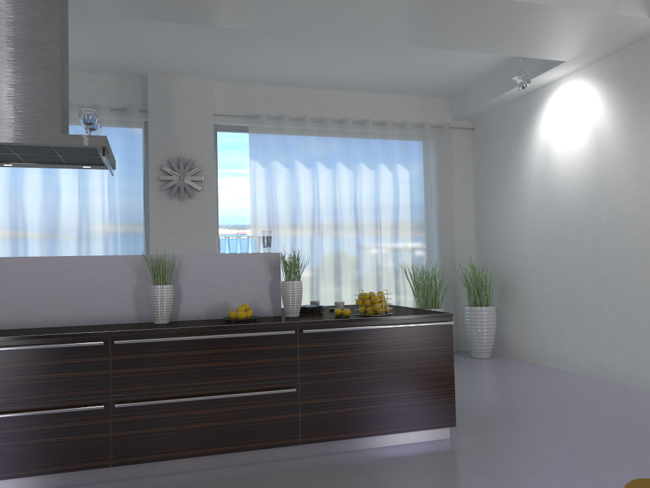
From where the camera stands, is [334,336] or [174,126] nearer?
[334,336]

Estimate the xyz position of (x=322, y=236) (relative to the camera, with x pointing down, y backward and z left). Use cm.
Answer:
(-10, -719, 4)

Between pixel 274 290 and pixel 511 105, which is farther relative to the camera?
pixel 511 105

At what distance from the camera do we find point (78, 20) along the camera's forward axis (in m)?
5.16

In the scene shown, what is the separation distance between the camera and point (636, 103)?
206 inches

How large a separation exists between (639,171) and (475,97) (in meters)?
2.61

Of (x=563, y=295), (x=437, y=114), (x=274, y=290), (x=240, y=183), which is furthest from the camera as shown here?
(x=437, y=114)

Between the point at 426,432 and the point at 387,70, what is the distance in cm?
438

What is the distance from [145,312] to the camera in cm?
371

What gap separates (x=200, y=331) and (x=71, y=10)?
277cm

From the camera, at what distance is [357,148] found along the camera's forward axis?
739 centimetres

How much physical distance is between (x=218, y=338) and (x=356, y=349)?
88 centimetres

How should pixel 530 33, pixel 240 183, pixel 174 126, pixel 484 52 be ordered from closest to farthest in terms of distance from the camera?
pixel 530 33, pixel 484 52, pixel 174 126, pixel 240 183

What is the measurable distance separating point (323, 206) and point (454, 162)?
2.05m

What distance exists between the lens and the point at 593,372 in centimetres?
577

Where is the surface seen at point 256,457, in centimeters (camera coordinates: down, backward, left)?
(132, -347, 42)

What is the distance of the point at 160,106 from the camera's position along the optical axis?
6598mm

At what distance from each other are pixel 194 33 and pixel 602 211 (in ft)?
14.4

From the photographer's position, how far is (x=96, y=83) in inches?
258

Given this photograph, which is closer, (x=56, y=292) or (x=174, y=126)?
(x=56, y=292)

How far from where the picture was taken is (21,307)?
11.5 ft

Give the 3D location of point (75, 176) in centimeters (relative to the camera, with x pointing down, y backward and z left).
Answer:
(-76, -633, 280)

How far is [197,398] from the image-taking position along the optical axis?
10.8ft
